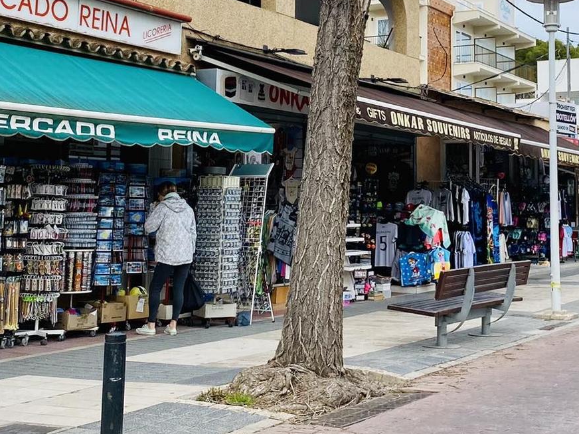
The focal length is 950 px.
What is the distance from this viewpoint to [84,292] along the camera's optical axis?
11.9 metres

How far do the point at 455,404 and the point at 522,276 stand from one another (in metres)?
6.04

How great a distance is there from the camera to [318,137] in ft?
28.0

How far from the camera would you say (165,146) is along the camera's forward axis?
1352 cm

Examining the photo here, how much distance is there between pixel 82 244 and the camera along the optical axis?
11.7 meters

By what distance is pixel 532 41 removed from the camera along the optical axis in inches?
2323

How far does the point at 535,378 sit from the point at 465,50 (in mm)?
43658

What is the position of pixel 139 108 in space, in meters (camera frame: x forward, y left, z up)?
(11.08, 1.69, 1.25)

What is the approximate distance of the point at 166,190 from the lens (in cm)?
1213

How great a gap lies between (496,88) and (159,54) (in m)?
42.5

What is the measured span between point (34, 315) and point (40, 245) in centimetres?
79

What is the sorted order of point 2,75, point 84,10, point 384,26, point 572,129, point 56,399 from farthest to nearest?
point 384,26
point 572,129
point 84,10
point 2,75
point 56,399

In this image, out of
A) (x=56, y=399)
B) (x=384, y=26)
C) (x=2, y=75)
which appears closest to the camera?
(x=56, y=399)

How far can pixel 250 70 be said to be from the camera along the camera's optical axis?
1377 centimetres

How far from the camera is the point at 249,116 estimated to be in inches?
513

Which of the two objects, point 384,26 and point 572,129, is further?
point 384,26

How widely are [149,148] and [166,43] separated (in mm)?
1466

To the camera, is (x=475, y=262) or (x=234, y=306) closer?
(x=234, y=306)

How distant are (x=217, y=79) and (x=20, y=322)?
4.25 metres

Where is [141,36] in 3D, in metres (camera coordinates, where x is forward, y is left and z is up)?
(12.67, 1.93, 2.38)

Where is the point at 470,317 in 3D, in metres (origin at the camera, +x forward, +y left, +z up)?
(12.39, -2.35, -1.31)

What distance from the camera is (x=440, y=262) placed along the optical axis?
60.2ft

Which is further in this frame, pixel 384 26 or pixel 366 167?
pixel 384 26
